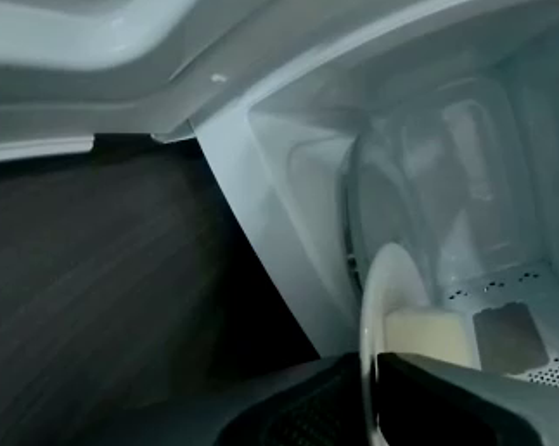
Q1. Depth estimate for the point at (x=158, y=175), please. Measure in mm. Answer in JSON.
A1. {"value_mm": 121}

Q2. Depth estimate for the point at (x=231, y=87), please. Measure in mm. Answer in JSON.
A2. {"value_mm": 96}

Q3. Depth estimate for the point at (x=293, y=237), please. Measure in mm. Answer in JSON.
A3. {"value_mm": 121}

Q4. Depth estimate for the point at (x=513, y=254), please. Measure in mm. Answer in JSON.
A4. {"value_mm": 269}

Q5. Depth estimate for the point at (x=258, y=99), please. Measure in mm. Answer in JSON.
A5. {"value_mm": 104}

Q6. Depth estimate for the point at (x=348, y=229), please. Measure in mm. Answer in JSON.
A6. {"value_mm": 160}

